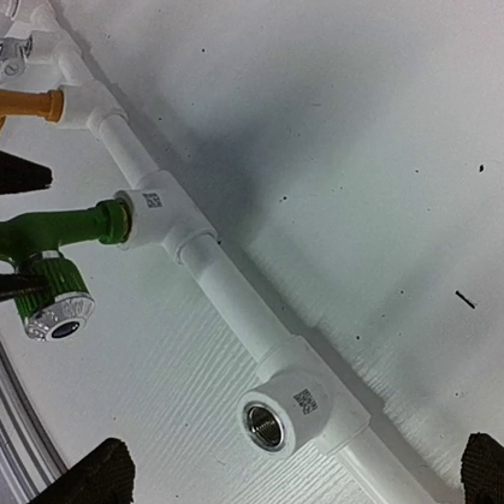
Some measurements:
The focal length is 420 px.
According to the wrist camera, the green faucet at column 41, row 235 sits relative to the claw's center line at ten millimetres up.
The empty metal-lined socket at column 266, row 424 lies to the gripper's left.
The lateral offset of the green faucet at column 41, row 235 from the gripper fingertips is one hundred forty millimetres left.
